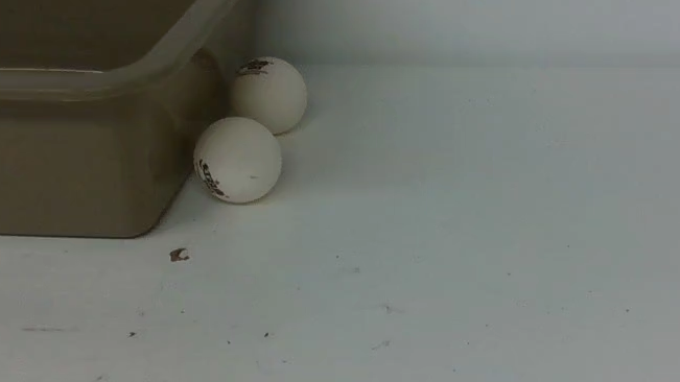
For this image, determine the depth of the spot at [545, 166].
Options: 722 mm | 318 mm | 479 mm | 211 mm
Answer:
479 mm
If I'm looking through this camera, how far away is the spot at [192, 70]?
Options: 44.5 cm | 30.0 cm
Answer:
44.5 cm
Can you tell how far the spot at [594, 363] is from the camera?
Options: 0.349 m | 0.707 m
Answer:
0.349 m
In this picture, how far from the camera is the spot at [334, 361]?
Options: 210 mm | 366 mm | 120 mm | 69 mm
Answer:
366 mm
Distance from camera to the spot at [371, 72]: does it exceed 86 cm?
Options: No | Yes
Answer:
No
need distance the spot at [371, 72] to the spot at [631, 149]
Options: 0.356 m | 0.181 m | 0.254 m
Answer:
0.181 m
